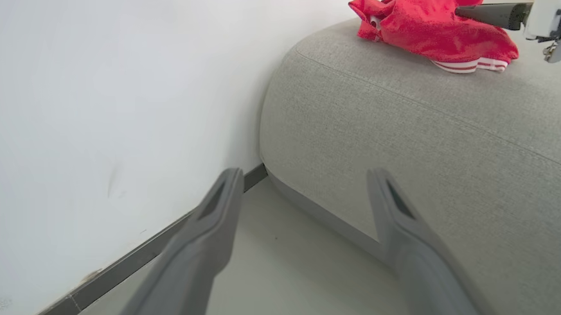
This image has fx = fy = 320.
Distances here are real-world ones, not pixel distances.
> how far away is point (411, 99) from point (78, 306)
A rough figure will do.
56 cm
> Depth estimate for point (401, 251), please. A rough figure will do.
8 cm
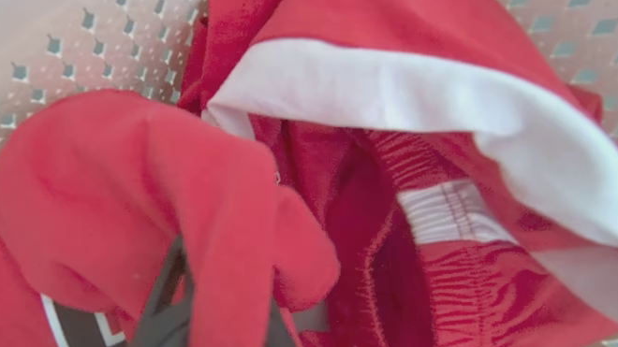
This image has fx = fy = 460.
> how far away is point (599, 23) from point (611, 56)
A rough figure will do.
1 cm
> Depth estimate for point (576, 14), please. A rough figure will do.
16 cm
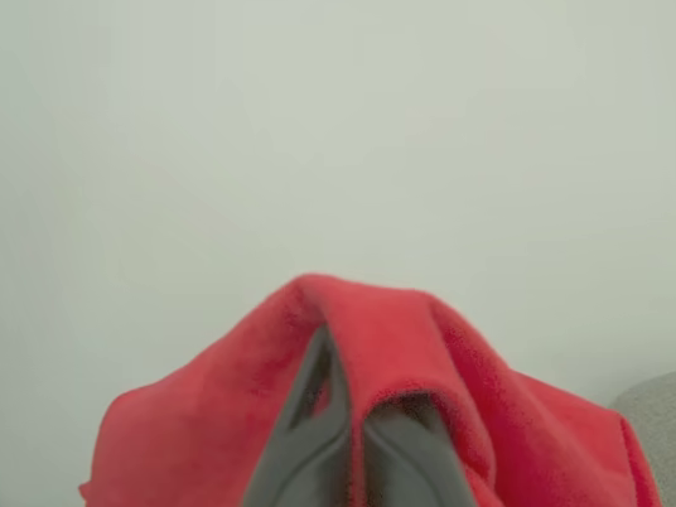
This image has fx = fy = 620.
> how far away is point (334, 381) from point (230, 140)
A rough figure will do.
51 cm
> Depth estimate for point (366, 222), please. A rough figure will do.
57 cm
